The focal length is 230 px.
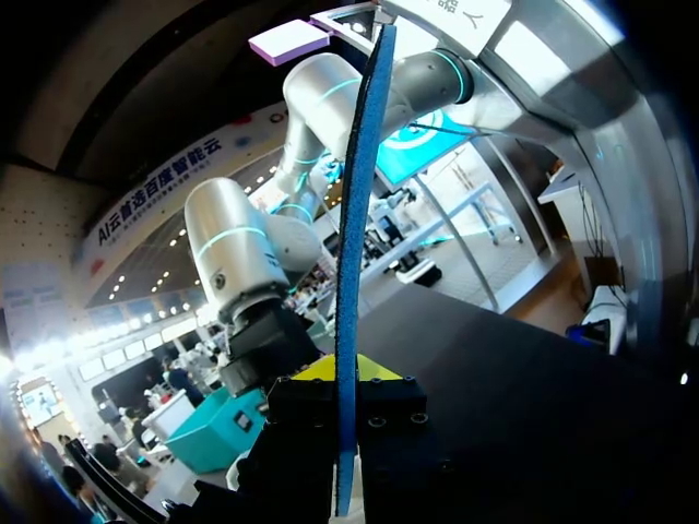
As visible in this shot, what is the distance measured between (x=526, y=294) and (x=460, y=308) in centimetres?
125.7

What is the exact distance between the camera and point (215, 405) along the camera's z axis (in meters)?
0.698

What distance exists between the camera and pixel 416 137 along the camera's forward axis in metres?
1.310

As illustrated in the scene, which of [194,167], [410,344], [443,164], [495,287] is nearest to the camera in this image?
[410,344]

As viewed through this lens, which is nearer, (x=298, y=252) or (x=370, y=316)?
(x=298, y=252)

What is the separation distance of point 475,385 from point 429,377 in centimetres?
10.6

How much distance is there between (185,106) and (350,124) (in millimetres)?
5306

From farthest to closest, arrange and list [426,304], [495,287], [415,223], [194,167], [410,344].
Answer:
[194,167], [415,223], [495,287], [426,304], [410,344]

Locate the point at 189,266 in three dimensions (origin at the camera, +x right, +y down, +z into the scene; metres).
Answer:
(-4.568, -0.014, 5.548)

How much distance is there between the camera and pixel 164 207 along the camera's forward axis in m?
4.340

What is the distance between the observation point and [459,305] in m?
0.515

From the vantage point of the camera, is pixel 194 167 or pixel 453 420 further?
pixel 194 167

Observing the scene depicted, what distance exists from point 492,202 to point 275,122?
491.9cm

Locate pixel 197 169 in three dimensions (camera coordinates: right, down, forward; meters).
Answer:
(-3.647, -2.364, 4.361)

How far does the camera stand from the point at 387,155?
4.481 feet

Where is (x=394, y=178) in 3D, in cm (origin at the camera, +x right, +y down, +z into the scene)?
(29.9, -56.7, 137.7)

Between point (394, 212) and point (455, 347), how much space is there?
10.180 feet

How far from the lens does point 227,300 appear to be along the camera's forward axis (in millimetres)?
207

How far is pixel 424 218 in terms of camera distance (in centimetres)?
389.2

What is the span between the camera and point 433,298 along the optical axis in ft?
2.205

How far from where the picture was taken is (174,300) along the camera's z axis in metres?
5.402

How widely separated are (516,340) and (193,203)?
1.644ft

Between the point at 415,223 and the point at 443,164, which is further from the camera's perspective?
the point at 415,223
